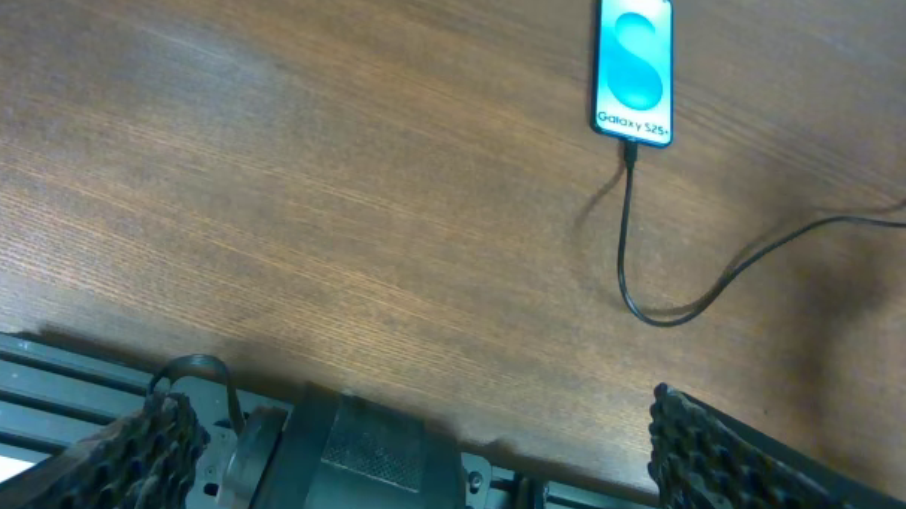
**Question:** Distance from the jaw tips to the phone near (x=632, y=112) along the approach axis? Use metres. Tell me briefly.
**Answer:** That'd be 0.360 meters.

**Question:** On which side, left or right, of the fingers is the phone near (x=632, y=112)? Tell me briefly.
**Answer:** Right, I think.

